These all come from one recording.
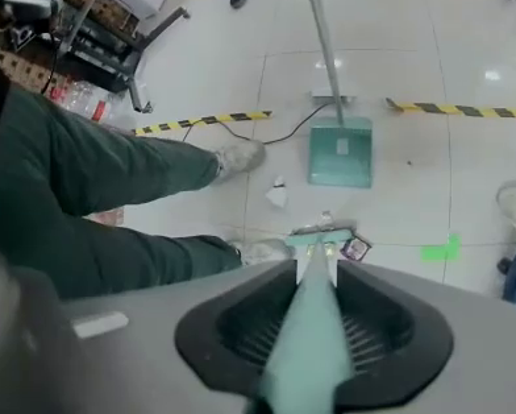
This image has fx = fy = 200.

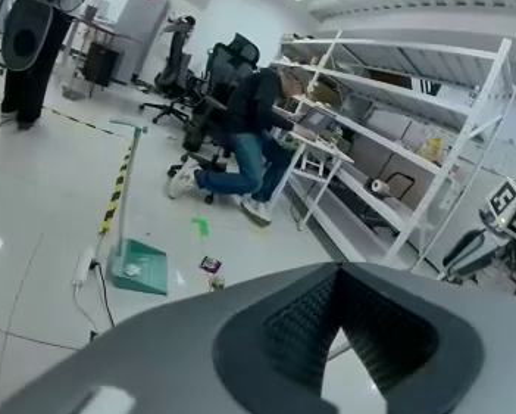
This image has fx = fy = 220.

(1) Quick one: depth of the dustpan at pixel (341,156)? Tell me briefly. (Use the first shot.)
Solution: The estimated depth of the dustpan at pixel (341,156) from the camera is 658 millimetres.
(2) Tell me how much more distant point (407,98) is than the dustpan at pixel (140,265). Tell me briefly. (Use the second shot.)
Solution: The front-to-back separation from the dustpan at pixel (140,265) back to point (407,98) is 285 millimetres.
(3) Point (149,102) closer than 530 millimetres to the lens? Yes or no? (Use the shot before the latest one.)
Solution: no
